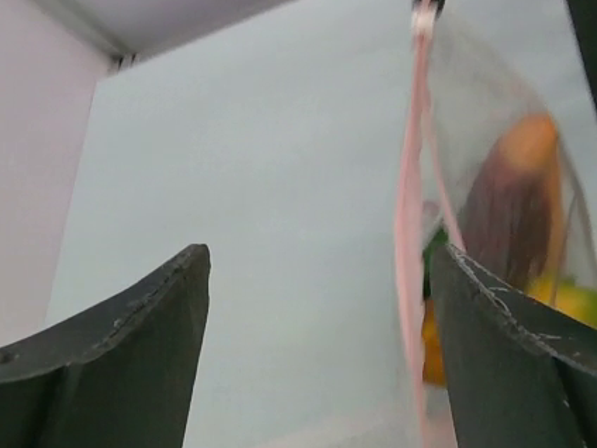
The image puts the point at (109, 59) at a depth of 938 mm.
The image puts the point at (366, 54) at a depth of 638 mm.
The image puts the point at (104, 173) at a depth of 800 mm.
The image puts the point at (523, 340) at a depth of 82 mm.
The image puts the point at (237, 436) at a depth of 546 mm.
The image puts the point at (503, 64) at a depth of 539 mm.
